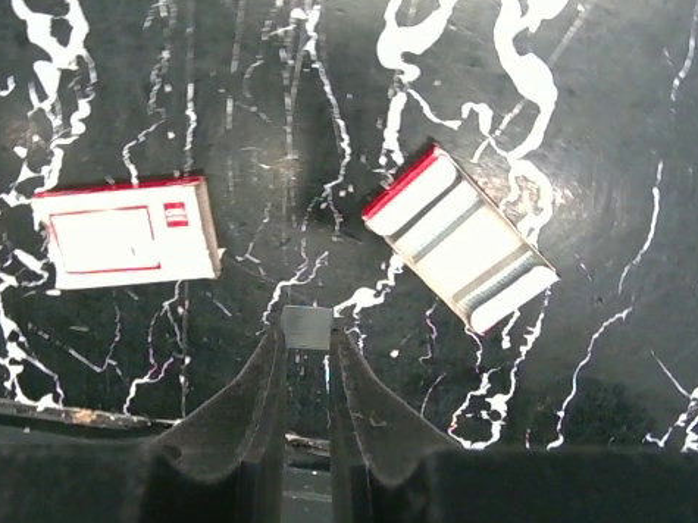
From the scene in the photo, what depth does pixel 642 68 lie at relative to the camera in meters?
0.21

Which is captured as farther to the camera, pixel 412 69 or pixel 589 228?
pixel 589 228

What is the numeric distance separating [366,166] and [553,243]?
0.263 ft

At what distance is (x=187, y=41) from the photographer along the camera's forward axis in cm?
20.4

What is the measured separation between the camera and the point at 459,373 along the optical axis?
0.26 metres

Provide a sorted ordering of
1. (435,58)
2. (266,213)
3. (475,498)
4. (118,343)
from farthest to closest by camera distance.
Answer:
1. (118,343)
2. (266,213)
3. (435,58)
4. (475,498)

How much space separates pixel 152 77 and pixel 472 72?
0.12m

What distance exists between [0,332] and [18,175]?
0.258ft

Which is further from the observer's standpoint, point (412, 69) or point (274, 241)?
point (274, 241)

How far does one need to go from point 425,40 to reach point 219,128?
81 mm

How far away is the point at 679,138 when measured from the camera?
21.6cm

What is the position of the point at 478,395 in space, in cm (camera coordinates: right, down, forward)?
(5.8, 6.1, 26.2)

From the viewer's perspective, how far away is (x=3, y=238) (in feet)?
0.77

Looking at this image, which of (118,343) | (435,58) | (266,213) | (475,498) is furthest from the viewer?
(118,343)

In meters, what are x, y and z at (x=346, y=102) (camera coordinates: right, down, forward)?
(-0.001, -0.058, 0.212)

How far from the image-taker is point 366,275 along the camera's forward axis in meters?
0.24

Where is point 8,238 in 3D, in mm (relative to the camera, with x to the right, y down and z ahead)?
(-145, -10, 235)

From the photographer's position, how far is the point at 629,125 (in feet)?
0.70

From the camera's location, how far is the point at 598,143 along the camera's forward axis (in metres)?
0.22

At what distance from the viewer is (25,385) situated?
0.871 ft

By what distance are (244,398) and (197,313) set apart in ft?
0.51

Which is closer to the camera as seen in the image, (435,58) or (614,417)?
(435,58)

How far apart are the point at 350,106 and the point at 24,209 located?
0.14 metres
